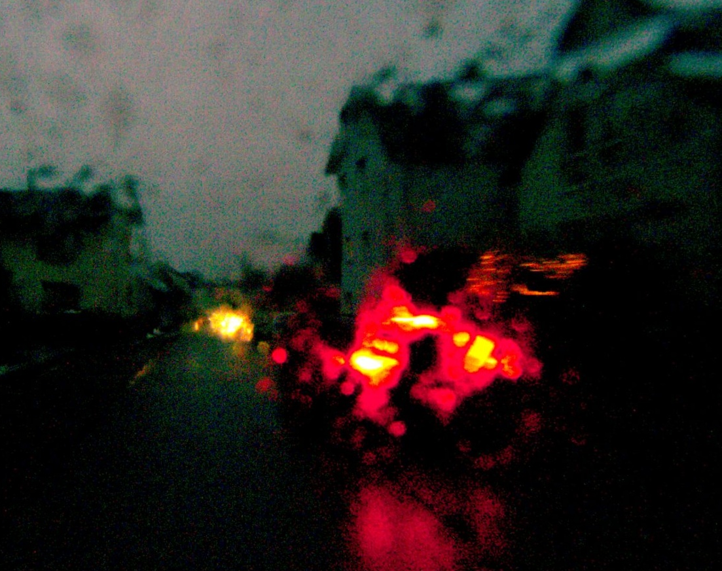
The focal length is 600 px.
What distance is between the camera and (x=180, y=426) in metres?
8.12

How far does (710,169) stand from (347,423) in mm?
10138

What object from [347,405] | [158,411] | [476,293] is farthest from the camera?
[476,293]

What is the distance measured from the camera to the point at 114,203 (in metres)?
30.0

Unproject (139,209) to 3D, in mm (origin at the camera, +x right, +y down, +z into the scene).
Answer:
(-13868, -5040, 36488)

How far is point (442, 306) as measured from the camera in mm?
18043

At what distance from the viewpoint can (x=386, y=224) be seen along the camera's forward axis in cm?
2382

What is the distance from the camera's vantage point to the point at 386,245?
23.9m

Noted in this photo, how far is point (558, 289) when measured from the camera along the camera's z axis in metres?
14.3

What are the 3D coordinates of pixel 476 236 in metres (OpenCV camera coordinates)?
(3.64, -1.62, 22.08)

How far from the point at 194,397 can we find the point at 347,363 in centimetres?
473

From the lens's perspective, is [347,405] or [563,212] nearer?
[347,405]

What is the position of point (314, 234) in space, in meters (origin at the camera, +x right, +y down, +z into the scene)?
(-4.24, -4.70, 55.91)

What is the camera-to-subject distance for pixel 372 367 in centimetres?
703

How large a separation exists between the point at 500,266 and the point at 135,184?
2630cm

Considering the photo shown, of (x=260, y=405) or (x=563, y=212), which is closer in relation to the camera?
(x=260, y=405)

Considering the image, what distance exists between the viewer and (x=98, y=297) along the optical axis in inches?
1115

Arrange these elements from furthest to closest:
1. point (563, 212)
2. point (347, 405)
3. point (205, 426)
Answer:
point (563, 212) → point (205, 426) → point (347, 405)

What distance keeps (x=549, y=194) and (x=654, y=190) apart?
4.34m

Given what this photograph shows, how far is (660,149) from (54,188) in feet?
99.6

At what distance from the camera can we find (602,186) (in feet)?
56.4

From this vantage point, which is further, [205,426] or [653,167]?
[653,167]

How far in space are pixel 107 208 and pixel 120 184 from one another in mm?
5504
